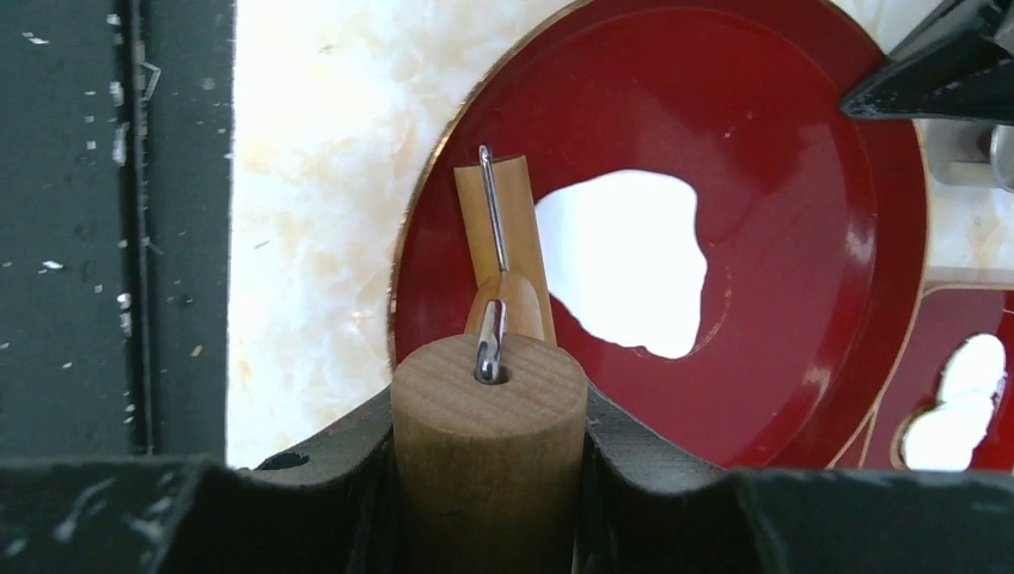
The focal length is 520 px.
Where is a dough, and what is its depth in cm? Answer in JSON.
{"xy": [622, 257], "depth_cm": 24.8}
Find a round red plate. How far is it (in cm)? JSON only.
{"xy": [777, 144], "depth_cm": 26.8}
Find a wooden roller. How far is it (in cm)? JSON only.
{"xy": [493, 413], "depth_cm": 8.4}
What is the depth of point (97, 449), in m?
0.21
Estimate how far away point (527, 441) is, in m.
0.08
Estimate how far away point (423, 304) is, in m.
0.23
